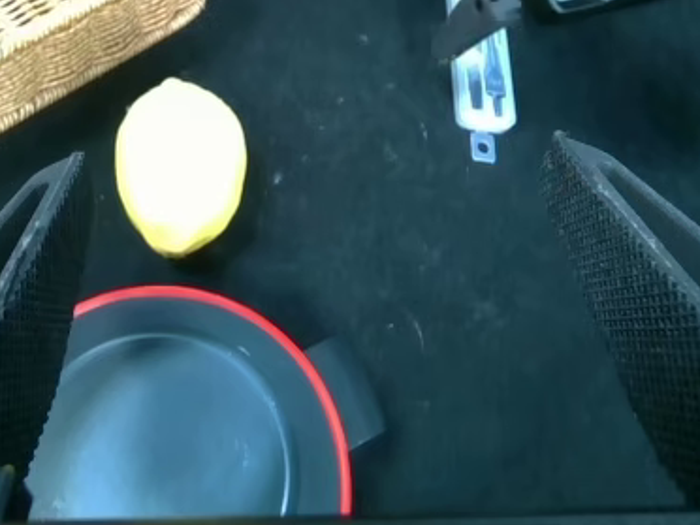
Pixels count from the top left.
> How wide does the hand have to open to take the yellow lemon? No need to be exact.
approx. 0.07 metres
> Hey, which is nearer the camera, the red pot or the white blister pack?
the red pot
